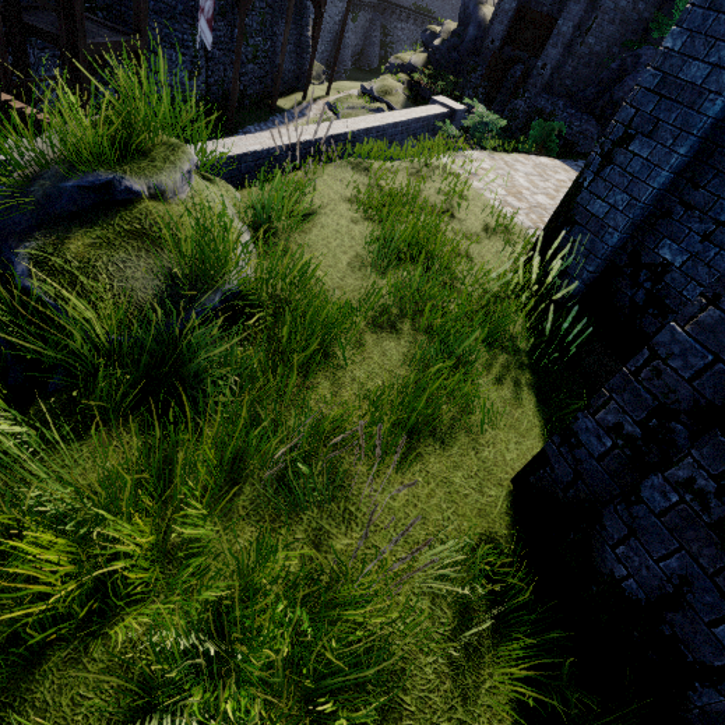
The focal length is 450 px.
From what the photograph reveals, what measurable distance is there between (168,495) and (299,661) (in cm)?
116

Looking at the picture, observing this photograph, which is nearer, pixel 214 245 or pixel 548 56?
pixel 214 245

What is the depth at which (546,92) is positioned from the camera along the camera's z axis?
19.8m

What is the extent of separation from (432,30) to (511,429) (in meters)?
27.5

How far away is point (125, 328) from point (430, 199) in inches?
248

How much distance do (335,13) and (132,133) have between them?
44.2 metres

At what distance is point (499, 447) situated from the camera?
3.91 metres

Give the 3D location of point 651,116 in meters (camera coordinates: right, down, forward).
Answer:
(3.17, -2.71, 5.12)

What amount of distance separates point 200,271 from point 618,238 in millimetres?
4870

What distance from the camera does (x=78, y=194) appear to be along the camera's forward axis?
11.9 feet

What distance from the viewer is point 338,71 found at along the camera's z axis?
1651 inches

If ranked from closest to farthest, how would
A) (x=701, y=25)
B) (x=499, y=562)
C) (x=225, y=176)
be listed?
(x=499, y=562), (x=701, y=25), (x=225, y=176)

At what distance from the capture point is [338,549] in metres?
2.82

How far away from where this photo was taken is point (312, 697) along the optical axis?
222 centimetres

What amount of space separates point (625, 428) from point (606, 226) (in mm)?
3771

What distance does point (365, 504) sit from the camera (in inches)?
123

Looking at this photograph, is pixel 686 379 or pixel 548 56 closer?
pixel 686 379

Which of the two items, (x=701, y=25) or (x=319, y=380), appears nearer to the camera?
(x=319, y=380)

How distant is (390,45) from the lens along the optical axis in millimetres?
49375

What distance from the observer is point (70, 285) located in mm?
3251

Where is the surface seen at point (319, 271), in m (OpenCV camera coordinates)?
(-0.51, -1.02, 5.04)

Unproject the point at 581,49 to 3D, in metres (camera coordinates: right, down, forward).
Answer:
(8.74, -12.55, 18.49)

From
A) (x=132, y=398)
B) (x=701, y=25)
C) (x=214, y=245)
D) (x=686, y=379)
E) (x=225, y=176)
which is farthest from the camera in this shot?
(x=225, y=176)
